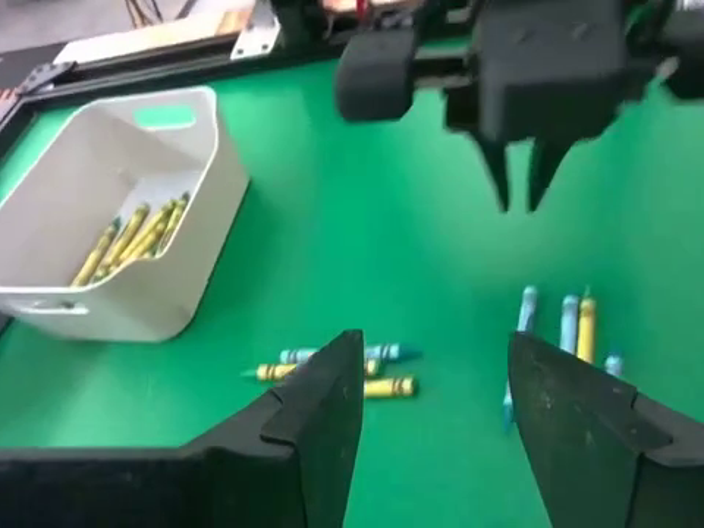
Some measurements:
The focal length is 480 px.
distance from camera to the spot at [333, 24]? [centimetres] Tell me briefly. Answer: Its depth is about 53.2cm.
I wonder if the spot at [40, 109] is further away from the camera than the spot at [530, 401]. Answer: yes
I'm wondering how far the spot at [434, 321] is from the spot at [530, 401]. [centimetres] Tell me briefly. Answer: They're about 21.6cm apart.
